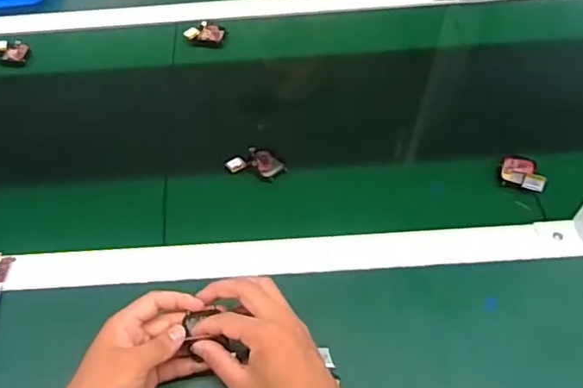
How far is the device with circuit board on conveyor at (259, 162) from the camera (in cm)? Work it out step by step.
Edges: (228, 159), (286, 171)
True size ≈ 7.0 cm
Apparent size = √((286 - 228)² + (171 - 159)²) = 59 px
Focal length ≈ 560 px
Depth = focal length · true size / apparent size = 560 · 7.0 / 59 = 66.4 cm
